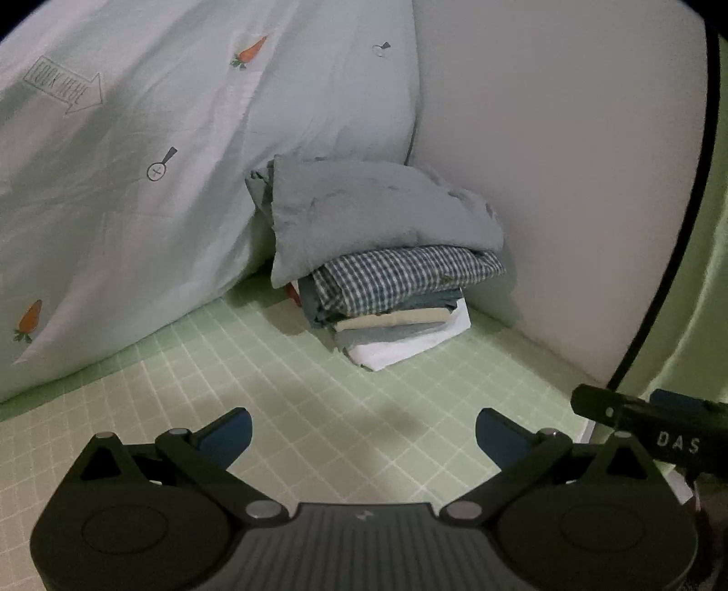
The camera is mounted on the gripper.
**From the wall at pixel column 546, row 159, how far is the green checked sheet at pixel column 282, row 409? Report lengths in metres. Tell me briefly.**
Roughly 0.617 meters.

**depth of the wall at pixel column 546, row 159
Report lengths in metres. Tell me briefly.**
Roughly 0.495 meters.

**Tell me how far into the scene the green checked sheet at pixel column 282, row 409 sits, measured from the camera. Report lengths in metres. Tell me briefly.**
I'd estimate 0.465 meters.

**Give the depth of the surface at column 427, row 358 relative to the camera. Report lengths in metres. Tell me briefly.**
Estimated at 0.586 meters.

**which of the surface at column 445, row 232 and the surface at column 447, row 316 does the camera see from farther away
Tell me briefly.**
The surface at column 447, row 316 is the farther one.

